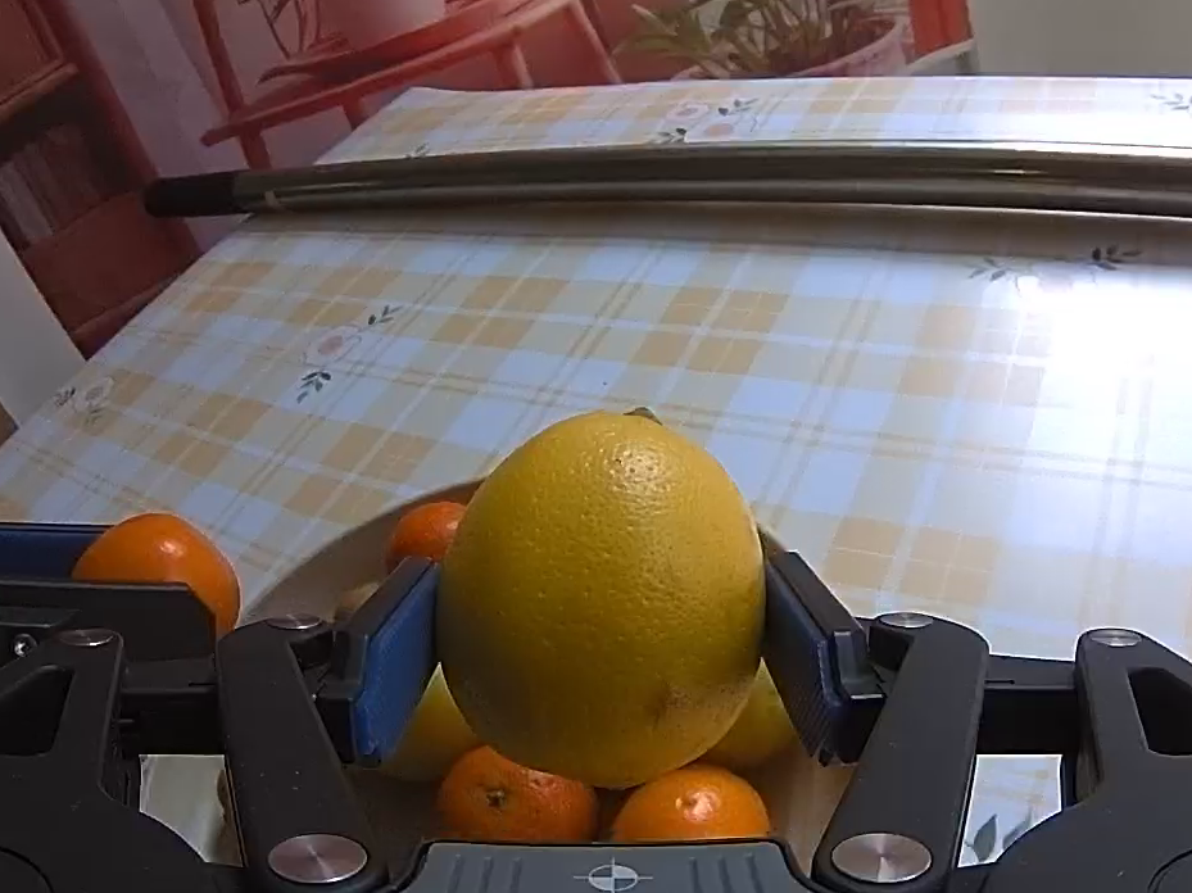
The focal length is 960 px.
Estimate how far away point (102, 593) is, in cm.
15.9
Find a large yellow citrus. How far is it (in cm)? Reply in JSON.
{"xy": [598, 576], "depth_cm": 12.2}
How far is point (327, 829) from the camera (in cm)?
5.9
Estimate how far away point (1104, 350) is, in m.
0.294
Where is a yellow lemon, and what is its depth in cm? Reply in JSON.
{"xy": [435, 738], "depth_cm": 21.9}
